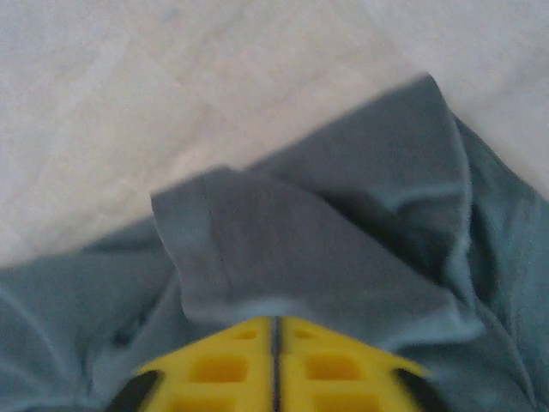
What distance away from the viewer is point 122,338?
182 millimetres

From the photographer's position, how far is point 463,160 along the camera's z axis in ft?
0.430

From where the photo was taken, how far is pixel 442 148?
134 mm

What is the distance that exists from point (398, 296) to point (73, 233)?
191 millimetres

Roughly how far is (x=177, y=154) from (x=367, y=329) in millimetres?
130

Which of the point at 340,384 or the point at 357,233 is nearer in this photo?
the point at 340,384

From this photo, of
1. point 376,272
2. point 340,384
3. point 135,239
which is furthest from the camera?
point 135,239

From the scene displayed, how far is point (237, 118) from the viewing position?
6.90 inches

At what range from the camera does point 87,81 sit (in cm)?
19.4

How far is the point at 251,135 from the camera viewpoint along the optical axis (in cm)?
17.5

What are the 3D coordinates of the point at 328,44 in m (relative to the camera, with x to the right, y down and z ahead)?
(0.027, -0.078, 0.160)

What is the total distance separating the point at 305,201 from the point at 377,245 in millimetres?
33

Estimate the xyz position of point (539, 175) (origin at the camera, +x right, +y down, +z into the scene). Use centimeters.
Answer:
(11.8, -1.4, 14.6)

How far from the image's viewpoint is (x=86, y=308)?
18.6 cm

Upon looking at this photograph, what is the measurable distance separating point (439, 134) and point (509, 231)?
53 mm

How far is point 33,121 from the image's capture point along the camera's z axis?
0.206 metres

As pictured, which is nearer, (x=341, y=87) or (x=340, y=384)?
(x=340, y=384)

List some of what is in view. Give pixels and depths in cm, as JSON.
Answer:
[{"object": "shirt", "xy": [292, 250], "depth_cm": 13.2}]
